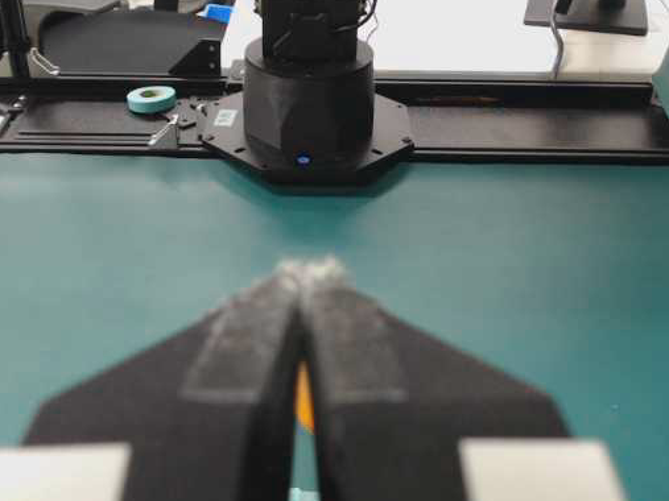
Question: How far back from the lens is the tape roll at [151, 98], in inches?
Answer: The range from the camera to the tape roll at [151, 98] is 34.7 in.

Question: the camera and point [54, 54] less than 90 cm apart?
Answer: No

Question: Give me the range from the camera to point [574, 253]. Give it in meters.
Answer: From the viewpoint of this photo, point [574, 253] is 0.696 m away.

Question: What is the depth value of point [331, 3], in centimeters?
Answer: Seen from the camera, point [331, 3] lies at a depth of 66.3 cm.

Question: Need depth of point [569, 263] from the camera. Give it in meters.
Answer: From the lens, point [569, 263] is about 0.684 m away.

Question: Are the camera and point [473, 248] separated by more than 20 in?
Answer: Yes

